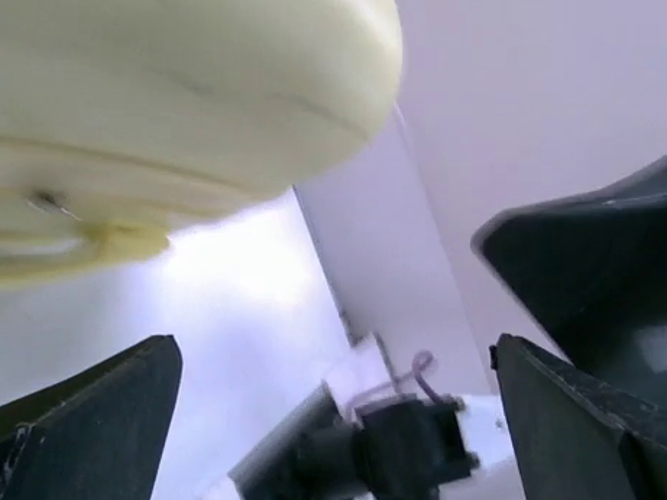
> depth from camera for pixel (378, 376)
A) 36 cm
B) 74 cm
B
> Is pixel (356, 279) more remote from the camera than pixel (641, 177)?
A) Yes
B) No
A
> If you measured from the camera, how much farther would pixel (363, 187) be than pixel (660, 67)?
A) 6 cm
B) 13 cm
B
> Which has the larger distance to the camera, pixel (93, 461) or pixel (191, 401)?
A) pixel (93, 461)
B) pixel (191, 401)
B
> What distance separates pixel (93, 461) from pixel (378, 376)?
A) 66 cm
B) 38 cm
A
